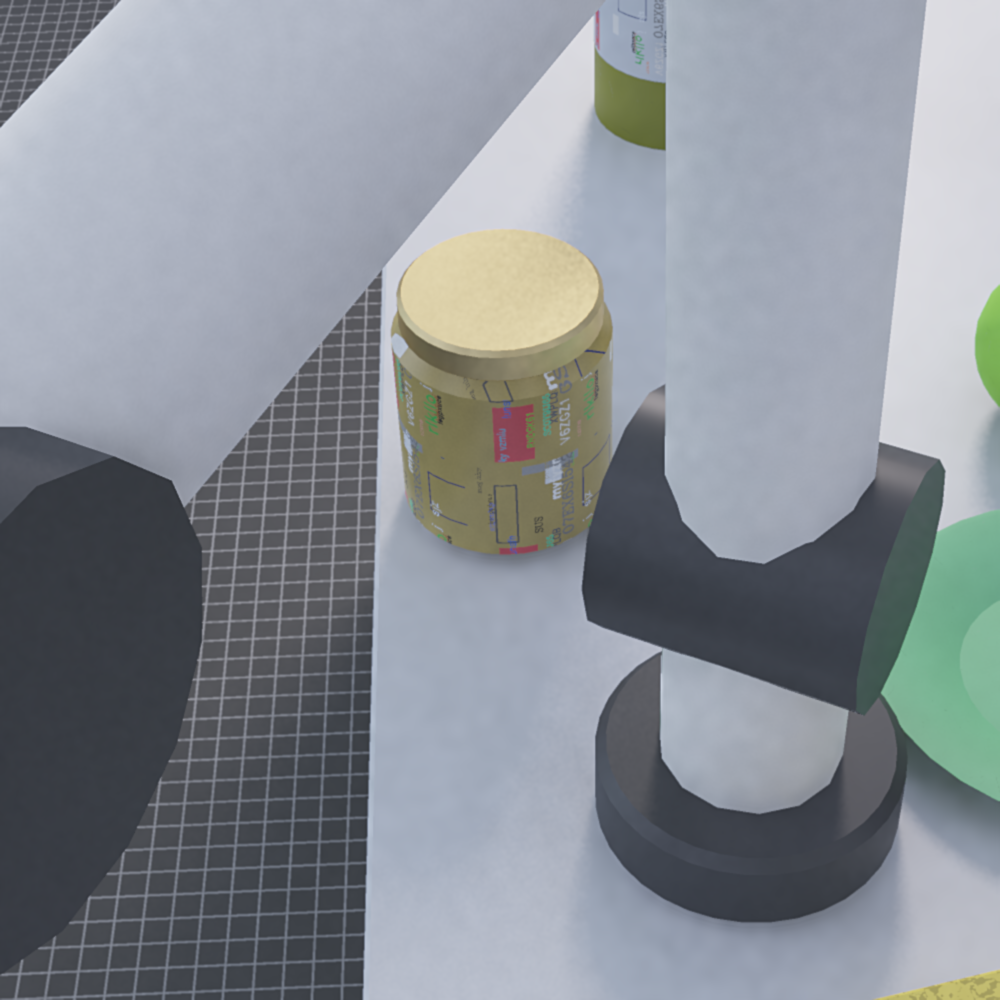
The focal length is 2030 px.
For this image, determine the depth of the jar at 503,389.
(1) 1193 mm
(2) 487 mm
(3) 762 mm
Answer: 3
Can you measure the spot at 595,501 to the jar at 503,389?
(1) 338 mm
(2) 212 mm
(3) 84 mm
(4) 133 mm
Answer: 3
i need the depth for the spot at 279,964
(1) 1542 mm
(2) 5976 mm
(3) 11764 mm
(4) 3036 mm
Answer: 1
Let me know how far beyond the spot at 717,430 the spot at 595,501 sits along the viewing direction.
(1) 469 mm
(2) 255 mm
(3) 138 mm
(4) 864 mm
Answer: 2
Based on this photo, what's the distance between the spot at 279,964 and the spot at 974,754?
(1) 920 mm
(2) 1769 mm
Answer: 1
Depth reading at the spot at 667,852?
(1) 1445 mm
(2) 319 mm
(3) 678 mm
Answer: 3
Give me the depth of the spot at 406,943.
(1) 444 mm
(2) 693 mm
(3) 1689 mm
(4) 1082 mm
Answer: 2
I'm trying to figure out if the spot at 476,13 or the spot at 974,754 is closer to the camera. Which?
(1) the spot at 476,13
(2) the spot at 974,754
Answer: 1
